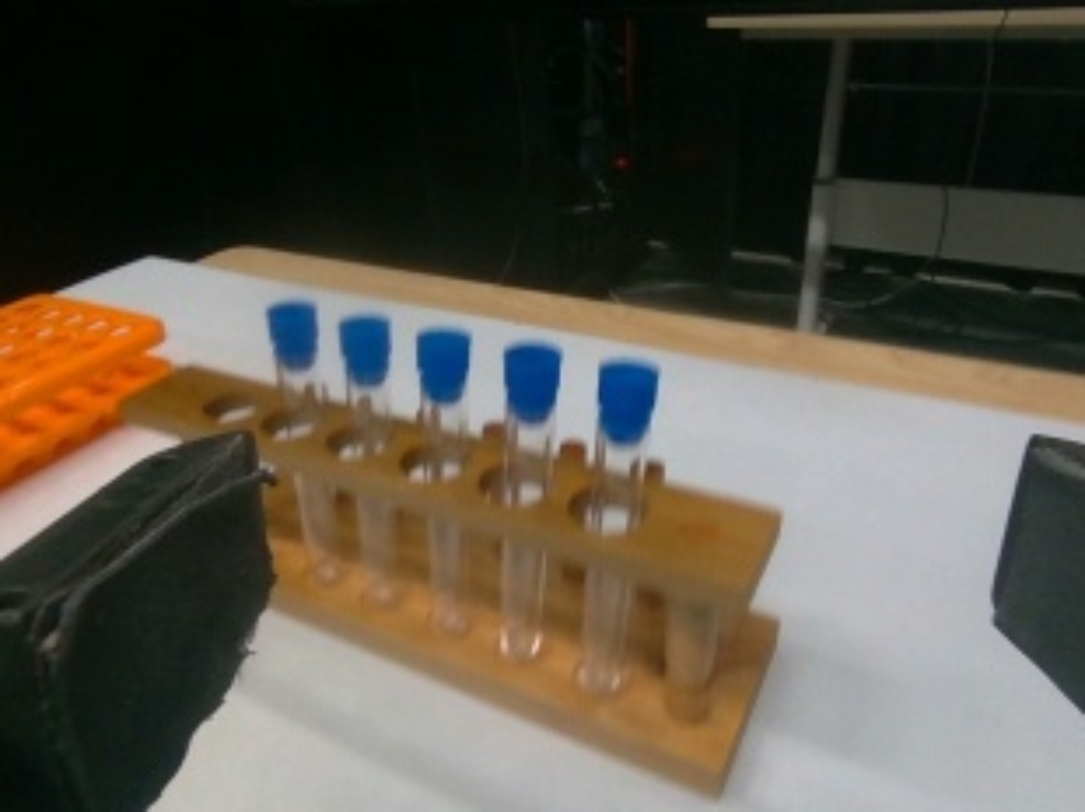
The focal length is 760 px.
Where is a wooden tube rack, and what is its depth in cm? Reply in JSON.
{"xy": [670, 726], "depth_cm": 23.4}
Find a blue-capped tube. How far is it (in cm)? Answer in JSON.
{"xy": [292, 313], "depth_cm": 24.6}
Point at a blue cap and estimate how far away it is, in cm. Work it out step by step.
Position in the image: (530, 358)
Endpoints: (532, 344), (532, 421)
Size in pixels = 421 - 344 = 77 px
Real size ≈ 2.1 cm
Distance from the camera = focal length * real size / size in pixels = 760 * 2.1 / 77 = 20.7 cm
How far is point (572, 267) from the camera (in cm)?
192.0
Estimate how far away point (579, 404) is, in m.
0.43
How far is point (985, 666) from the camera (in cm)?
26.2
